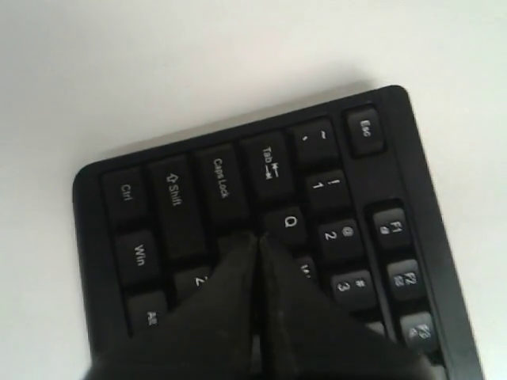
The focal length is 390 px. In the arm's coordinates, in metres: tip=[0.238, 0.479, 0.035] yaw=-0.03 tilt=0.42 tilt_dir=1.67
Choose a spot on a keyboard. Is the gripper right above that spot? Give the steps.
Keyboard: at (329, 176)
Where the gripper would land: (260, 260)
Error right in the picture ≈ 0.026 m
Error up in the picture ≈ 0.035 m
Picture right, in the arm's axes = (cos(yaw), sin(yaw)) = (cos(-0.03), sin(-0.03)) = (1.000, -0.030)
Picture up, in the arm's axes = (-sin(yaw), cos(yaw)) = (0.030, 1.000)
Move = error right * picture right + error up * picture up = 0.026 * (1.000, -0.030) + 0.035 * (0.030, 1.000) = (0.027, 0.034) m
New position = tip + move = (0.238, 0.479) + (0.027, 0.034) = (0.265, 0.513) m
Distance to move = sqrt(0.027^2 + 0.034^2) = 0.043 m
Lined up (within 0.02 m)? 0.043 >= 0.02, so no
